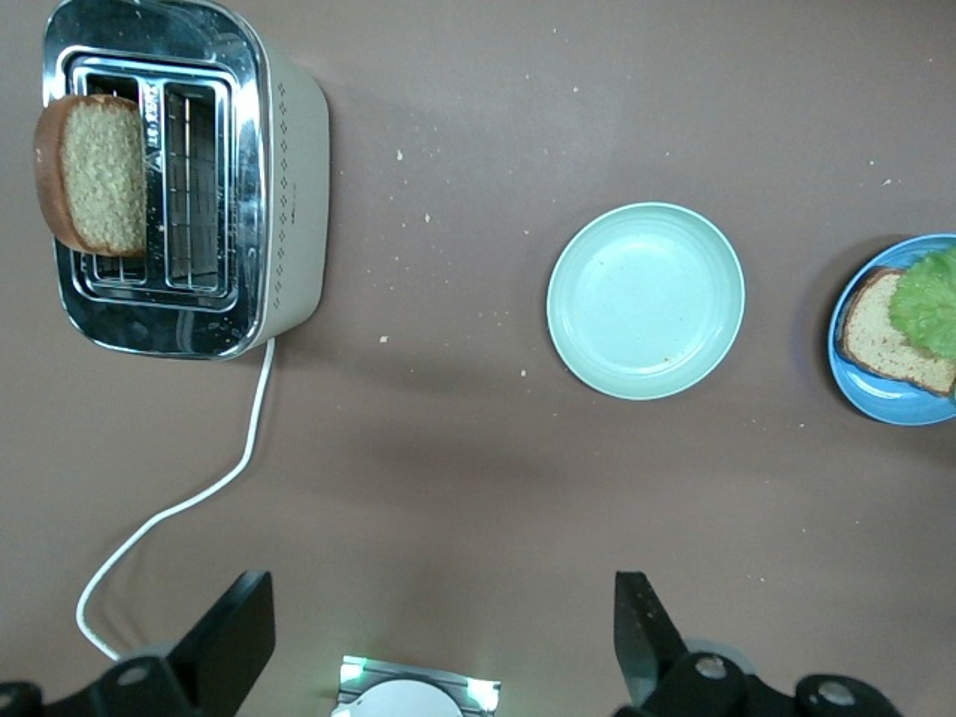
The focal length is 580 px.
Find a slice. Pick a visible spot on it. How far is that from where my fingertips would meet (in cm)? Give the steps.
Where the fingertips would meet: at (446, 583), depth ≈ 16.4 cm
Slice: at (87, 138), depth ≈ 37.0 cm
Ahead = object depth − fingertip depth = 37.0 − 16.4 = 20.6 cm
Right of the fingertips ≈ -24.5 cm
Down from the fingertips ≈ -20.9 cm
Distance = √(ahead² + right² + down²) = √(20.6² + (-24.5)² + (-20.9)²) = 38.2 cm
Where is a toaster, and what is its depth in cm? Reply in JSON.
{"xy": [227, 275], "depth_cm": 41.5}
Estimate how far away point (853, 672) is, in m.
0.698
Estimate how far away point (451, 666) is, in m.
0.700
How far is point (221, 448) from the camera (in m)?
0.637
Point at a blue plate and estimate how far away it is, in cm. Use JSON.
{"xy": [891, 402], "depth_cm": 60.5}
